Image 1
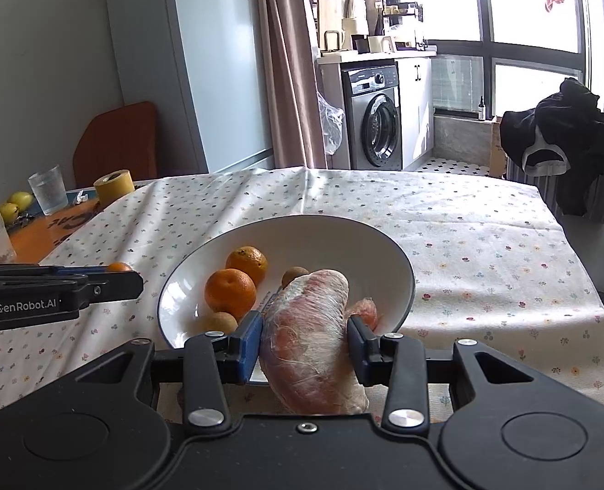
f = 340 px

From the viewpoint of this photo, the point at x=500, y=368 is 7.3 cm away.
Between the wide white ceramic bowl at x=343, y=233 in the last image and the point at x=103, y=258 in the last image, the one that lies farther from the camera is the point at x=103, y=258 in the last image.
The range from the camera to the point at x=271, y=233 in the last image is 35.1 cm.
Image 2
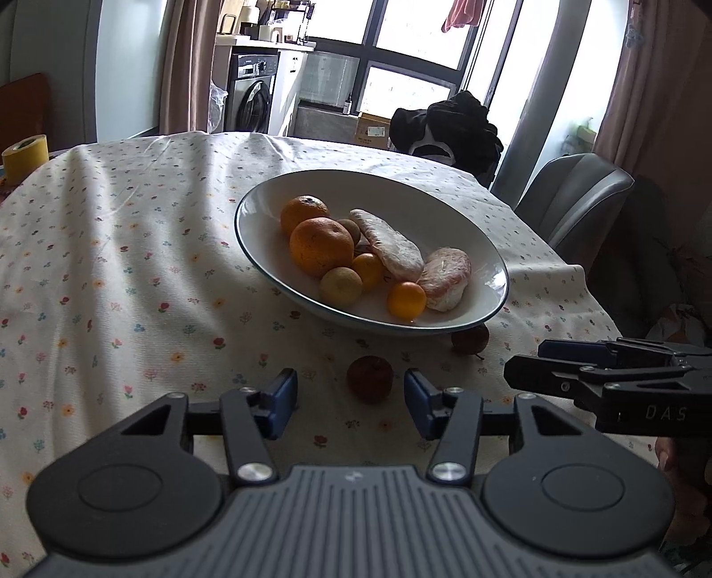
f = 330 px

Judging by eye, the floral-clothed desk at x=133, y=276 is 19.7 cm from the camera.
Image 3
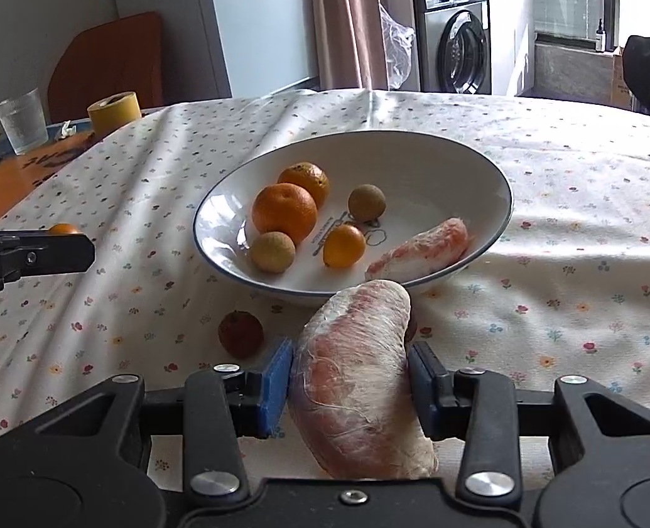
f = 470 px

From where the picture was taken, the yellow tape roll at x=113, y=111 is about 61.4 cm away.
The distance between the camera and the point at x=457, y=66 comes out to 181.2 cm.
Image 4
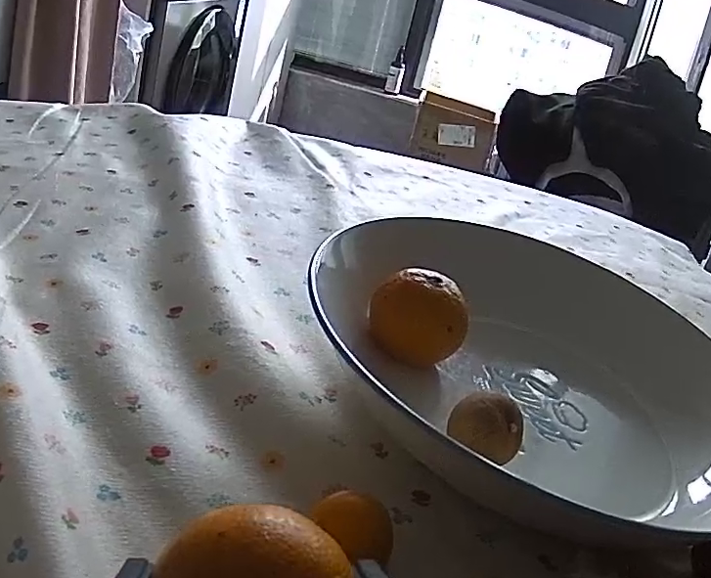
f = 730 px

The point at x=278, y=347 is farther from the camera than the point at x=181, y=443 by 6.1 cm.
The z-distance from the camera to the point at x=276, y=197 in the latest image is 43.4 cm.
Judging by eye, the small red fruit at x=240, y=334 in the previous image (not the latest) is 24.7 cm from the camera.
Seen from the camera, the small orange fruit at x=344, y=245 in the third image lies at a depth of 28.6 cm.
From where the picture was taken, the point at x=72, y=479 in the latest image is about 18.9 cm away.
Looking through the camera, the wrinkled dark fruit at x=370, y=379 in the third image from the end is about 16.8 cm away.
